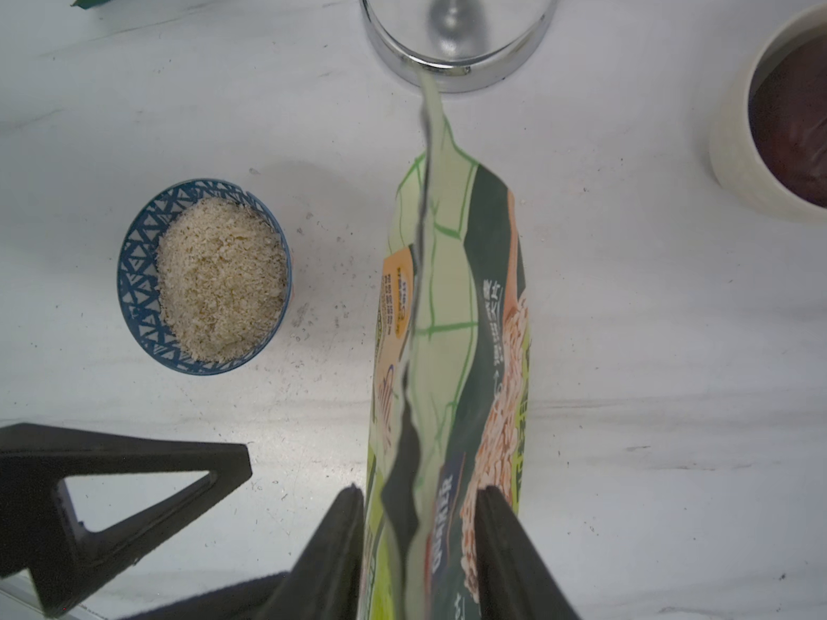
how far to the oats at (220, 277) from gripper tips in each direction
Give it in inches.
Left 5.1 inches, up 0.0 inches and forward 5.7 inches.
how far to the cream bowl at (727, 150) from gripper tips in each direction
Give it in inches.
Right 7.2 inches, up 2.7 inches and forward 6.6 inches.
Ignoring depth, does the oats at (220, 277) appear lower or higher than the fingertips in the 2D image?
Higher.
